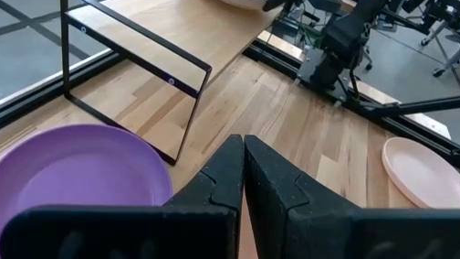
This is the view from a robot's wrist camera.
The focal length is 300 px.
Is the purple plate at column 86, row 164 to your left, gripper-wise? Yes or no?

Yes.

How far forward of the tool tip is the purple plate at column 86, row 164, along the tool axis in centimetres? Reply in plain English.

Only counting the approach direction, the purple plate at column 86, row 164 is forward of the fingertip plane by 22.6 centimetres.

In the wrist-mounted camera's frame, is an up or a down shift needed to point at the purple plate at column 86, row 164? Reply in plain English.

To line up on the purple plate at column 86, row 164, the camera view shows the gripper should go down.

